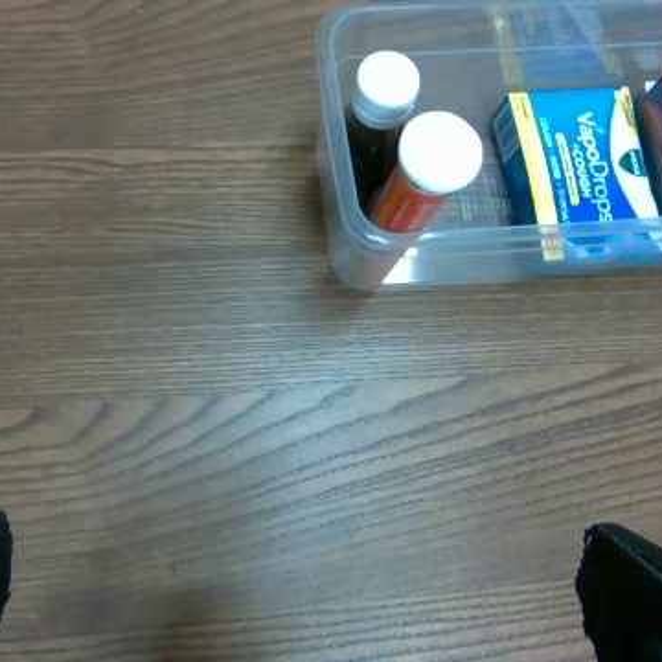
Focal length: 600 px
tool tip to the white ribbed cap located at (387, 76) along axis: 22.5 cm
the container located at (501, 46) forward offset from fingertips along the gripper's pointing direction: 29.8 cm
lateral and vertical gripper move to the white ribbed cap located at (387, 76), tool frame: right 4.3 cm, up 5.8 cm
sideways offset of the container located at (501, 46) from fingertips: right 11.6 cm
